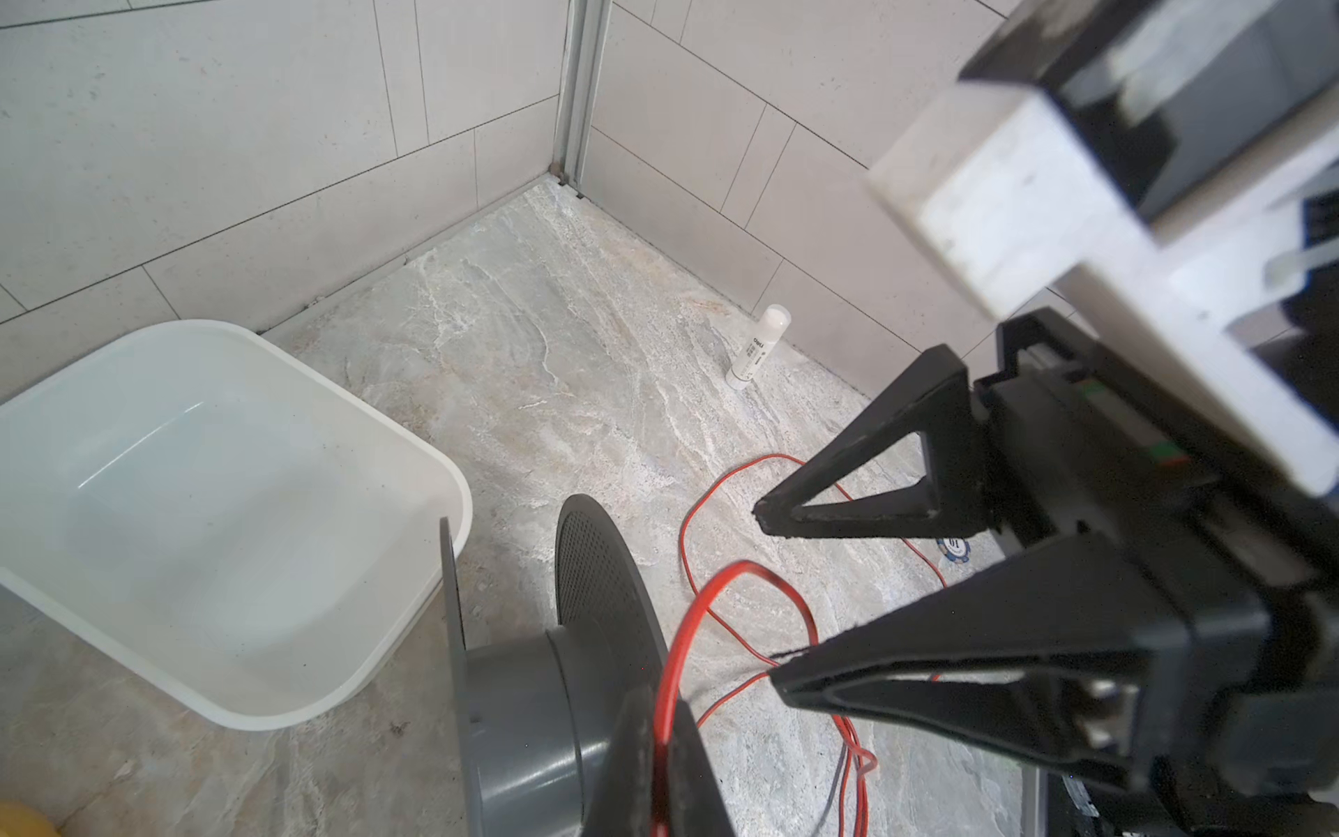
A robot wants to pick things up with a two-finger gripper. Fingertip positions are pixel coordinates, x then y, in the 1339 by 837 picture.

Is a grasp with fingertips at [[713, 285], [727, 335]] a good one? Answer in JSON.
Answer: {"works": false, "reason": "misses"}

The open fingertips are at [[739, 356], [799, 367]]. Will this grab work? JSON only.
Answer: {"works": false, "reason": "misses"}

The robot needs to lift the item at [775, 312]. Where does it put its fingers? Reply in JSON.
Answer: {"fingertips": [[745, 324], [782, 352]]}

